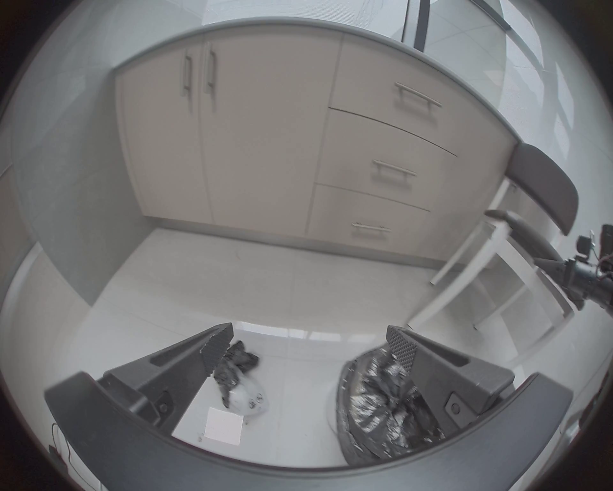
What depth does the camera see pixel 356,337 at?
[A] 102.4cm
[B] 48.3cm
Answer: [B] 48.3cm
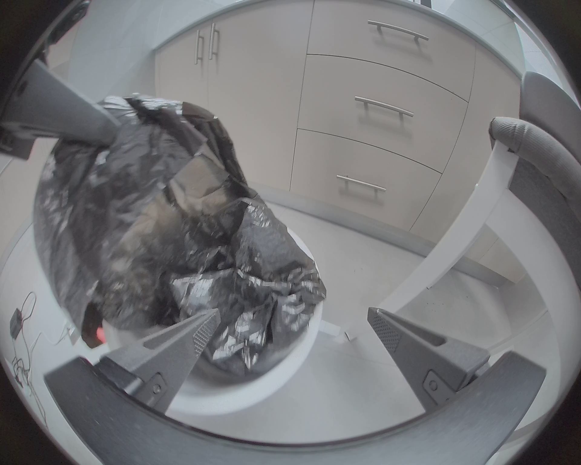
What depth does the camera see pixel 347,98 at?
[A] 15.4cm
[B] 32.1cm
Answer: [B] 32.1cm
